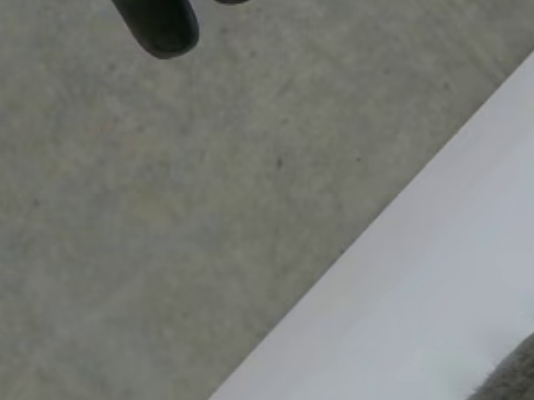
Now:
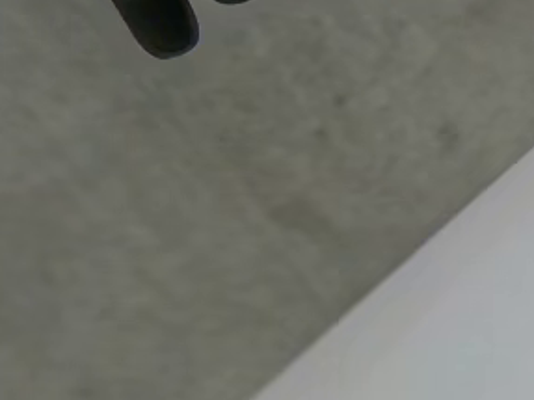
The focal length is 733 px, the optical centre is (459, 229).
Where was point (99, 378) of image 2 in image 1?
[289, 148]
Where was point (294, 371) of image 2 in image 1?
[469, 131]
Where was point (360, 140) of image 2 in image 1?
out of view
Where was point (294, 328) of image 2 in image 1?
[461, 92]
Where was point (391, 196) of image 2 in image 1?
out of view
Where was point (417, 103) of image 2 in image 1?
out of view
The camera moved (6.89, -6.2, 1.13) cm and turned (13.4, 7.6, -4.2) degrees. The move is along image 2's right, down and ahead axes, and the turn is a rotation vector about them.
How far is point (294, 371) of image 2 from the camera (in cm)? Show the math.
Match in image 1: (469, 131)
Lens distortion: small
Without the rotation = (469, 131) rotated by (-13.4, -7.6, 4.2) degrees = (372, 301)
Disparity in x = 372 - 294 = 78 px
Pixels from centre = 372 - 459 = -87 px
Depth = (focal length × move right - pixels from centre × move ahead) / disparity = (733 × 6.89 - (-87) × 1.13) / 78 = (5050.37 - (-98.31)) / 78 = 5148.68 / 78 = 66.0 cm
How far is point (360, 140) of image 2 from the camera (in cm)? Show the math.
Match in image 1: out of view, so can't triangulate
Depth ≈ 73.0 cm
